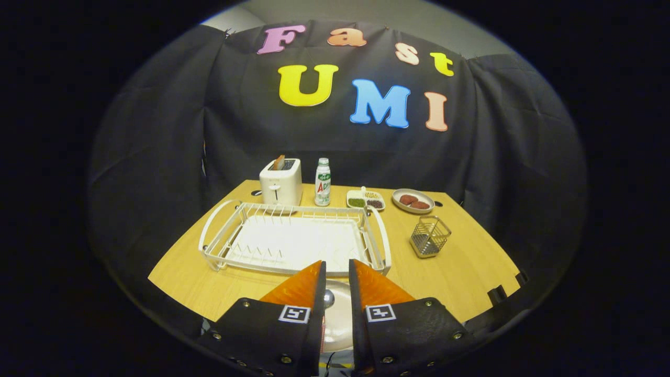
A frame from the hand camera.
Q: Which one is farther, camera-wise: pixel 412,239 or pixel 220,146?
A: pixel 220,146
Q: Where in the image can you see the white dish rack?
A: 293,238
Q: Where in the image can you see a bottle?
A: 323,182
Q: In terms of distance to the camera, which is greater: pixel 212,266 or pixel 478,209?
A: pixel 478,209
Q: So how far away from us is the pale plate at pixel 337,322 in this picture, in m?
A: approx. 0.212 m
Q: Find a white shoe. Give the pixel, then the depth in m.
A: not in view
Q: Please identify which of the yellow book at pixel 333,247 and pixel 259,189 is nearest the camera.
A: not in view
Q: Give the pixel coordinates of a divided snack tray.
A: 369,199
